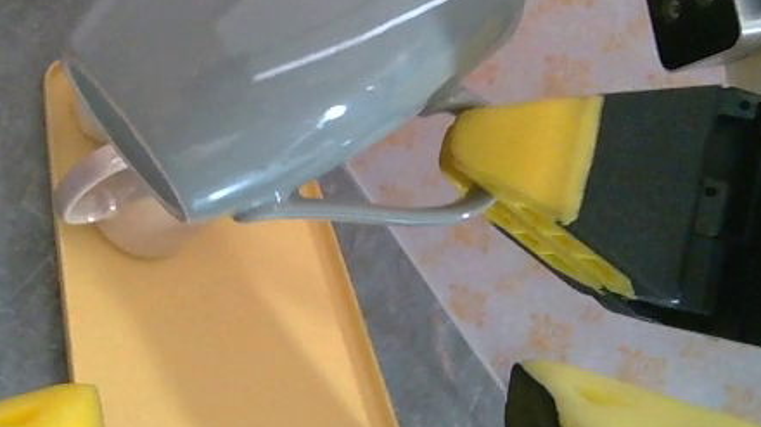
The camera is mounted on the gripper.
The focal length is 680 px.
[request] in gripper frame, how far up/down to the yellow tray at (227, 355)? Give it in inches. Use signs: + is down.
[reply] 11.3
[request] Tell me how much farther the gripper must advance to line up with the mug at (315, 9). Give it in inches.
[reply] 3.0
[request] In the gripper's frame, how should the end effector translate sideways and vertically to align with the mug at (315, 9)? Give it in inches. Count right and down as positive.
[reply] 0.1, -1.3
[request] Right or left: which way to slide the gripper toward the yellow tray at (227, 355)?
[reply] left
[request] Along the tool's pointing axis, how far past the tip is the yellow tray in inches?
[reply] 12.4
